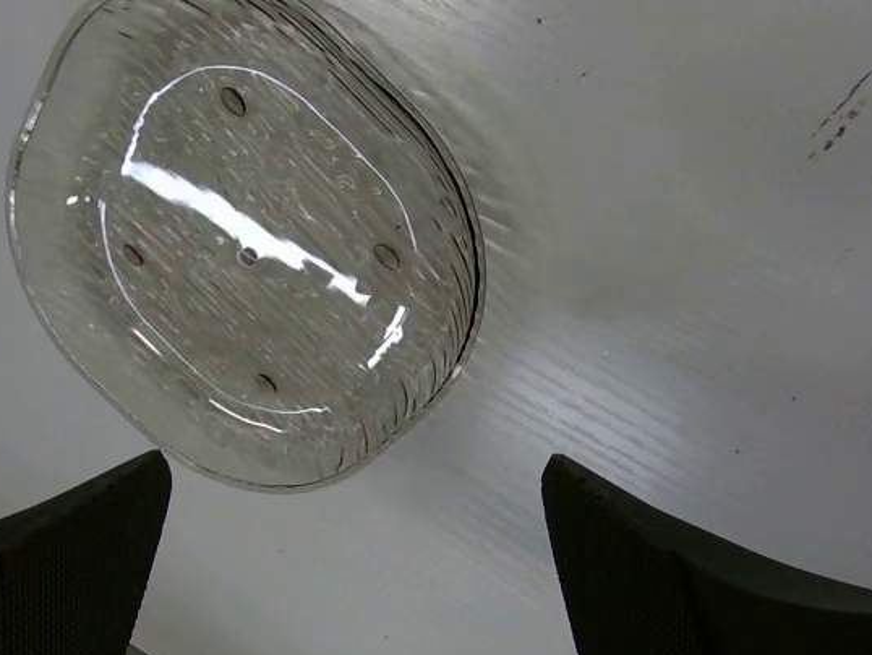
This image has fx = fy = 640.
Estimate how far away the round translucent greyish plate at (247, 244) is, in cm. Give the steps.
Actual size ~ 15.8 cm
Opposite edges: (58, 46), (417, 415)
Apparent size = sqrt((417 - 58)**2 + (415 - 46)**2) = 515 px
Distance = focal length * actual size / apparent size = 640 * 15.8 / 515 = 19.6 cm
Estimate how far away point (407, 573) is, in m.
0.243
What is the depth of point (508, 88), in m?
0.159
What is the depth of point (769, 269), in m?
0.159
